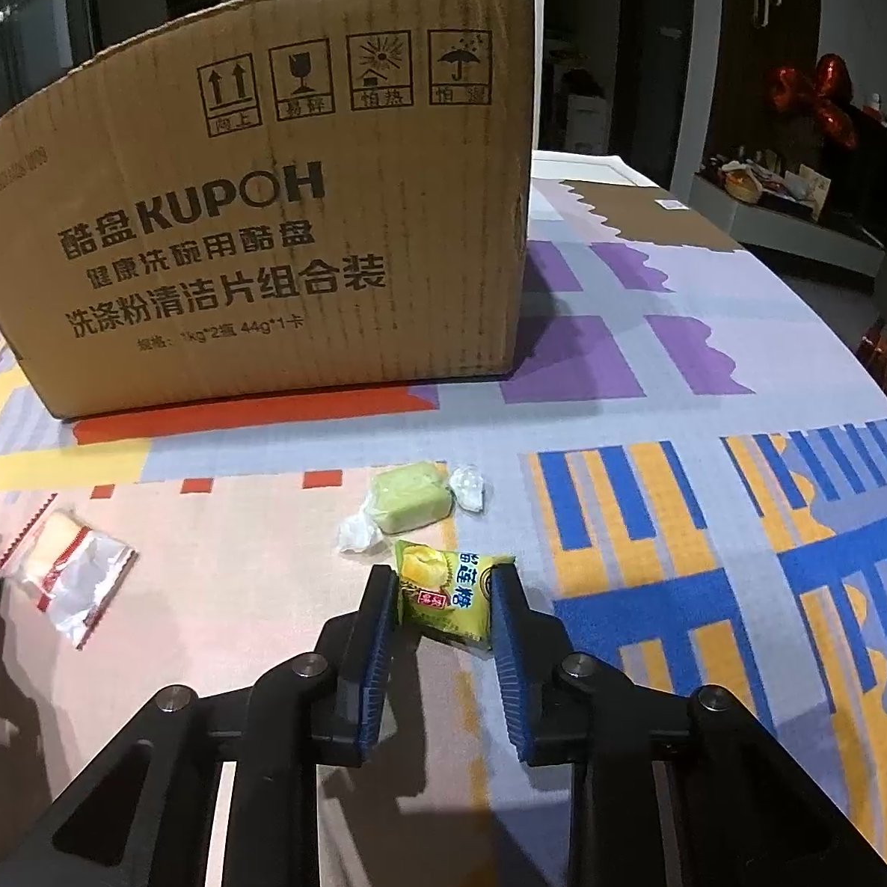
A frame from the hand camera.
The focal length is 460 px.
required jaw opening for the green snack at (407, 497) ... 2.6 cm
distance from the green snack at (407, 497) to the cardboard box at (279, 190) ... 10.0 cm
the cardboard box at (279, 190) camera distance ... 11.3 cm
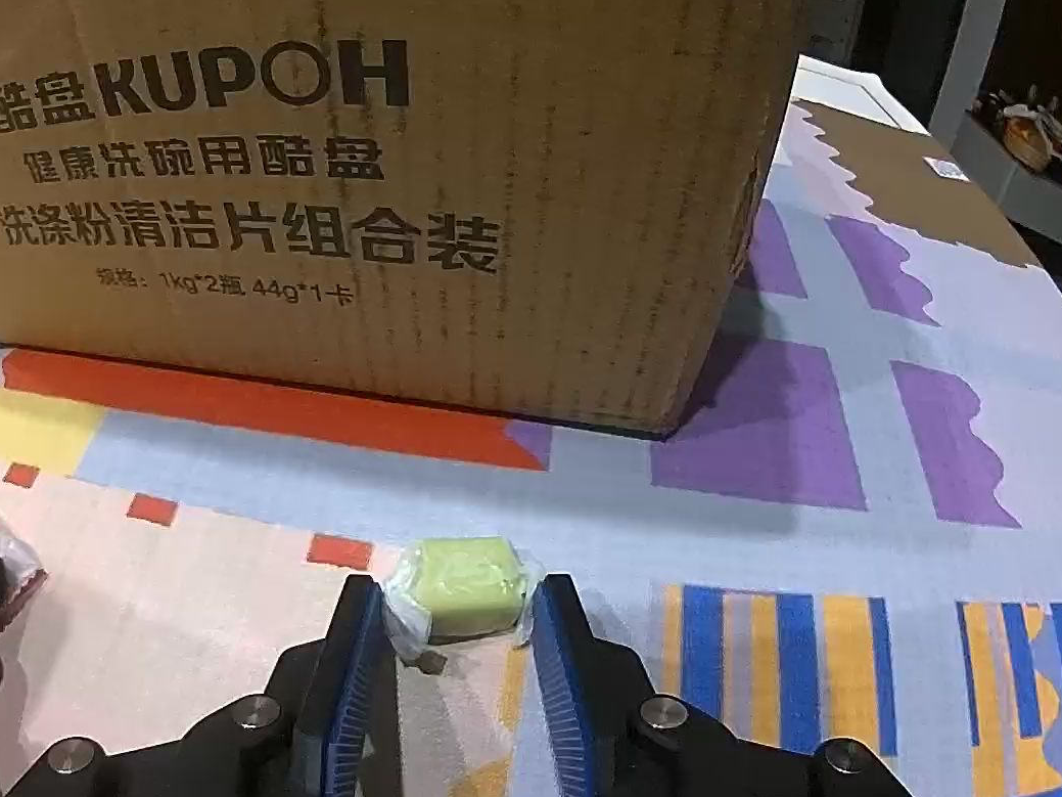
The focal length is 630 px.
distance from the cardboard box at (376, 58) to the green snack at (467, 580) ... 9.3 cm
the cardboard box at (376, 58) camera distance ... 8.7 cm
